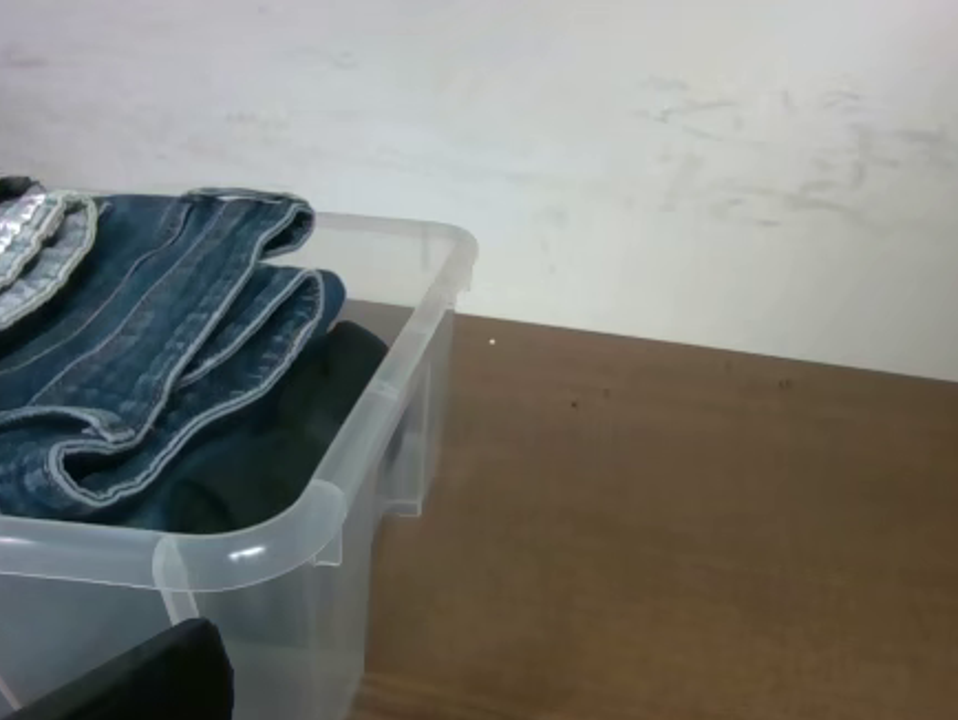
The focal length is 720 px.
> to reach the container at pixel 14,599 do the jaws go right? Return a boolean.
False
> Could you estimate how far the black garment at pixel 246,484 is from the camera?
I'd say 0.251 metres.
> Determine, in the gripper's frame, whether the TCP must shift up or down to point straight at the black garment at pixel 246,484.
It's down.
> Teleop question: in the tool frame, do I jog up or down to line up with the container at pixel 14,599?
In the gripper's frame, pointing straight at the container at pixel 14,599 requires the gripper to move down.
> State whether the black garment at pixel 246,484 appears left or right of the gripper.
My answer: left.
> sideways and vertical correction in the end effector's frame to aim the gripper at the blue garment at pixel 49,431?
It's 0.161 metres to the left and 0.030 metres down.
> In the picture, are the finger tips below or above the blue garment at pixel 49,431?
In the picture, the finger tips are below the blue garment at pixel 49,431.
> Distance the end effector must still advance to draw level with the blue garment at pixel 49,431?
I'd say 0.121 metres.
